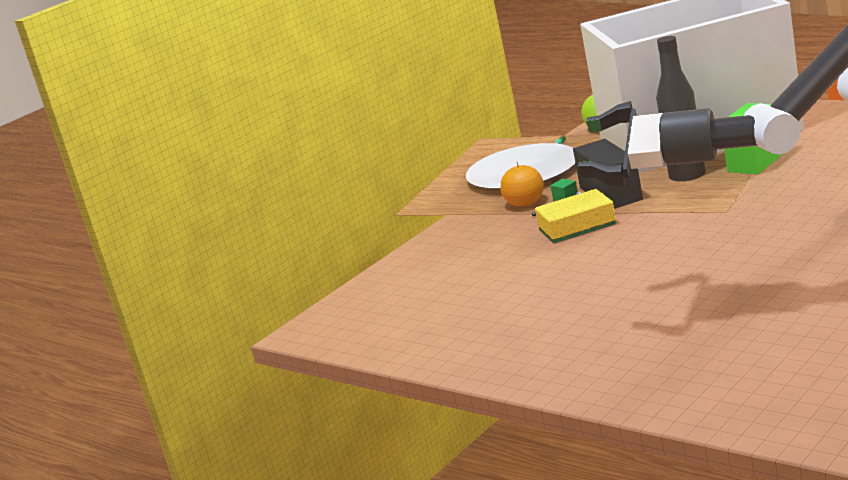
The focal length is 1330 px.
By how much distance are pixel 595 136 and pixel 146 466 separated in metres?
1.33

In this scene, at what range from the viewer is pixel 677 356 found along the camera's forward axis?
1646mm

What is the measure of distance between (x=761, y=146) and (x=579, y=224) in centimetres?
43.1

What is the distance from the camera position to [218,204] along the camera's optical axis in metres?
2.24

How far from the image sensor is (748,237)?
1.91m

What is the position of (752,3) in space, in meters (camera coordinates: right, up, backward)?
(0.565, 0.407, -2.293)

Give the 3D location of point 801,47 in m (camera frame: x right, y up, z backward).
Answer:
(1.358, 0.693, -4.794)

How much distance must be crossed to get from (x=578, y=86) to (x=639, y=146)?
3.30 metres

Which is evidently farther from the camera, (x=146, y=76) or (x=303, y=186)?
(x=303, y=186)

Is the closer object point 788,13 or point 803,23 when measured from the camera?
point 788,13

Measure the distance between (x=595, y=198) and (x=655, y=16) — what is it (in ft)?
1.46

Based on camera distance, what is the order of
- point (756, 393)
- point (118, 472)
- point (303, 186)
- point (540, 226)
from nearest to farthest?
point (756, 393), point (540, 226), point (303, 186), point (118, 472)

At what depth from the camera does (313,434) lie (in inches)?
97.13

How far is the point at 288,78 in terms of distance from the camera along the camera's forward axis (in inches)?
92.00

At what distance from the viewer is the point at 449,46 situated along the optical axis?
265.6cm

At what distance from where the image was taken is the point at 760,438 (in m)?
1.45

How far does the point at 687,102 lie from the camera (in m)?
2.10
